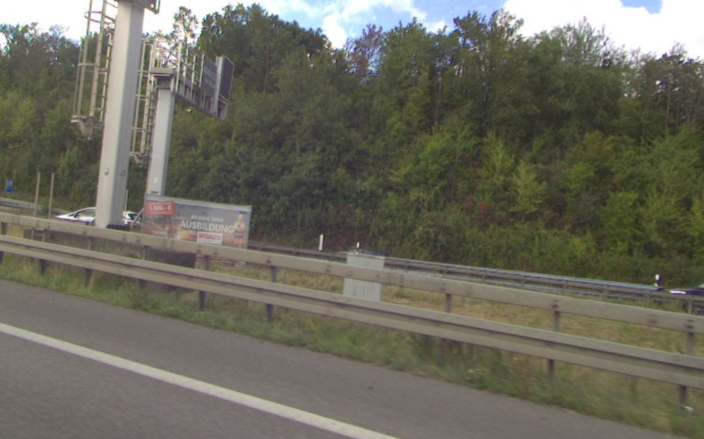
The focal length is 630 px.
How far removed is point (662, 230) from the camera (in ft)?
191

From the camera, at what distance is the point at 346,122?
60302 millimetres

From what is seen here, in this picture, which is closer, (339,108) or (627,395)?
(627,395)

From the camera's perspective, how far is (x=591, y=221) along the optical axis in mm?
58786

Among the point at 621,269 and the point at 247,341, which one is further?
the point at 621,269

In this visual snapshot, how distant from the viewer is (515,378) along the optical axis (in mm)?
7880

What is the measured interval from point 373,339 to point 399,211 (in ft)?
154

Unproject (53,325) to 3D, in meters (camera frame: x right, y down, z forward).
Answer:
(-3.70, 1.27, 7.44)

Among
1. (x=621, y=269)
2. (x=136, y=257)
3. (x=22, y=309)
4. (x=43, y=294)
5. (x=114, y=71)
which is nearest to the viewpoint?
(x=22, y=309)

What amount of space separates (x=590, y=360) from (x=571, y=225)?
5159 centimetres

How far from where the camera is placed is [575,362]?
7498 mm

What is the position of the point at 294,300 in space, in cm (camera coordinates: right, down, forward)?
(-83, 111, 898)

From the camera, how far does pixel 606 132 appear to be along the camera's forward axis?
74.5 meters

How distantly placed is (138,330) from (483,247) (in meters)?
46.7

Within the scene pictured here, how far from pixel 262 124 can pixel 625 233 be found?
33.5 metres

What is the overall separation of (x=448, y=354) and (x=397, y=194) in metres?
49.2

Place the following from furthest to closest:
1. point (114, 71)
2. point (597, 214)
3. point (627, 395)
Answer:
point (597, 214)
point (114, 71)
point (627, 395)

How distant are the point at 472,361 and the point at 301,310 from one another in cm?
235

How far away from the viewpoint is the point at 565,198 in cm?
5902

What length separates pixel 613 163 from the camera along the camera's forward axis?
62167mm

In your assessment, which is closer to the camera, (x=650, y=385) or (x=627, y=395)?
(x=627, y=395)

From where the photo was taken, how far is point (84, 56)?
13.3 metres

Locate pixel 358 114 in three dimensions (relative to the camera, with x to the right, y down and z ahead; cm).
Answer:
(52, -1091, 6941)
